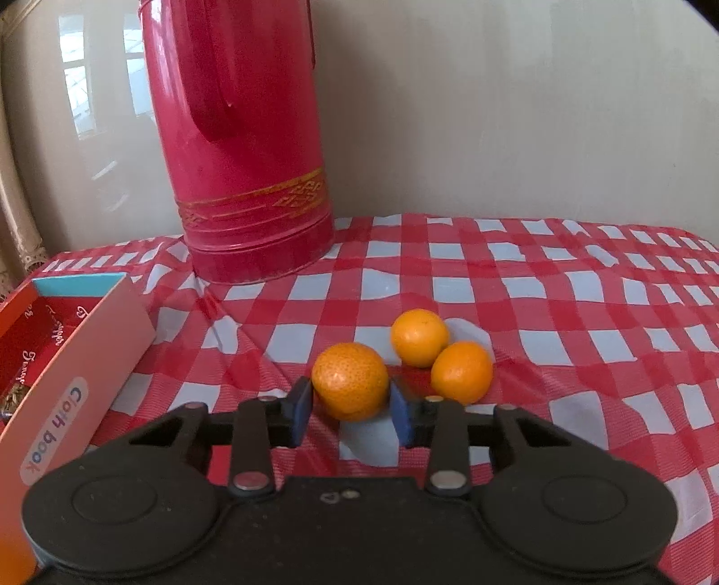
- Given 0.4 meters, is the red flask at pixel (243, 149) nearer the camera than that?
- yes
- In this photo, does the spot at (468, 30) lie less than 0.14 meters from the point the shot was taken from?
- no
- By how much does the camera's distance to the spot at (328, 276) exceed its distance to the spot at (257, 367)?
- 0.07 meters
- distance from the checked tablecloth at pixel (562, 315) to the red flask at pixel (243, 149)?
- 0.25 meters
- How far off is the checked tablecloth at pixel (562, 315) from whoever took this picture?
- 0.20 meters
